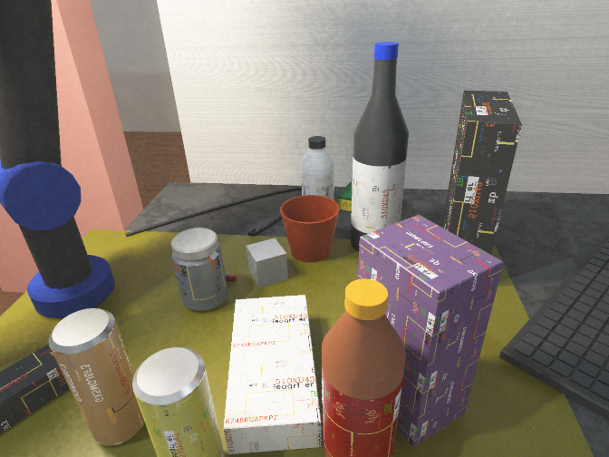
Distance between the jar located at x=199, y=268 and the box located at x=481, y=166 please
[A] 17.2 cm
[B] 36.2 cm
[C] 76.1 cm
[D] 160.1 cm
[B]
How far away does the box located at x=481, y=166 sit from the point where this was shot?
[A] 31.9 cm
[B] 50.9 cm
[B]
Need depth of the bottle located at x=379, y=151 from the camera.
[A] 57.7 cm
[B] 101.0 cm
[C] 176.8 cm
[D] 33.0 cm
[A]
Find the depth of the jar located at x=199, y=268.
[A] 52.6 cm
[B] 35.5 cm
[A]
